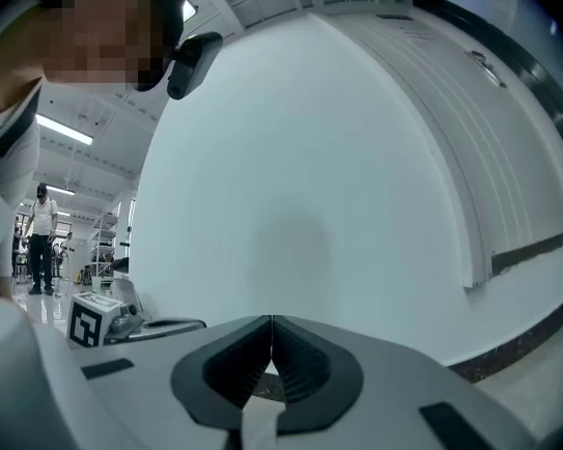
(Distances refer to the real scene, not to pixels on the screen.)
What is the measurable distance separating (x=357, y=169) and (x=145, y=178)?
3.799 ft

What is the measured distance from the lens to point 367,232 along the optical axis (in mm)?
348

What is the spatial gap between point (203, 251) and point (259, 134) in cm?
45.6

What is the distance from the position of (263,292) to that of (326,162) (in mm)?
398

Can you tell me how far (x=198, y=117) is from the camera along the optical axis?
70.2cm

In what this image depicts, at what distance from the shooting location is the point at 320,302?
0.348 m

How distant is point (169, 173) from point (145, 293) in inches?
25.03

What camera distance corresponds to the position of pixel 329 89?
1.535ft

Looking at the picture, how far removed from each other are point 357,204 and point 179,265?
25.30 inches

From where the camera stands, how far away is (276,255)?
16.14 inches

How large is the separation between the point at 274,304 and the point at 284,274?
86 mm

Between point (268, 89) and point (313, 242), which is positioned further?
point (268, 89)

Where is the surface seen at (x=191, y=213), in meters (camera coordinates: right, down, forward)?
(-0.348, -0.049, 0.553)

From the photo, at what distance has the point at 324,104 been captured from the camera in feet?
1.508

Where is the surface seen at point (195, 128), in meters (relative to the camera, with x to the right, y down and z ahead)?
(-0.442, -0.510, 0.683)

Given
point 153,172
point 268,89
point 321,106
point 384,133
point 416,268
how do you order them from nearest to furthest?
point 416,268 → point 384,133 → point 321,106 → point 268,89 → point 153,172

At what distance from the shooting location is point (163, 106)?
1697 mm

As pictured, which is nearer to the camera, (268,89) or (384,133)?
(384,133)

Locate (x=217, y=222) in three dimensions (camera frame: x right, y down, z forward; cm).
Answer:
(-21.4, -1.0, 49.7)

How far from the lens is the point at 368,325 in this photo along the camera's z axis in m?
0.301

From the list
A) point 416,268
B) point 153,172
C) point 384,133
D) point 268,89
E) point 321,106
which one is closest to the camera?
point 416,268

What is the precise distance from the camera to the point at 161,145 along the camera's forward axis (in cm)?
80.5

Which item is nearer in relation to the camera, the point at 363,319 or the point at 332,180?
the point at 363,319
